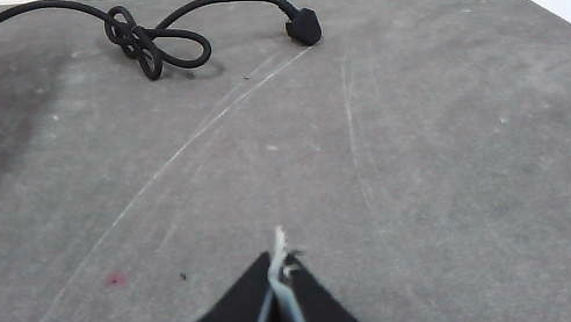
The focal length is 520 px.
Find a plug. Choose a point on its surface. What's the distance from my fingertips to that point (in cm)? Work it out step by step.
Where the fingertips would meet: at (277, 264), depth ≈ 13.4 cm
Plug: at (304, 28), depth ≈ 54.9 cm
Ahead = object depth - fingertip depth = 54.9 - 13.4 = 41.5 cm
Right of the fingertips ≈ 2.8 cm
Down from the fingertips ≈ -16.8 cm
Distance = sqrt(ahead^2 + right^2 + down^2) = sqrt(41.5^2 + 2.8^2 + (-16.8)^2) = 44.9 cm
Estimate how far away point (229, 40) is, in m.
0.574
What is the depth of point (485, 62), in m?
0.509
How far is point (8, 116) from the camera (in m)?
0.436
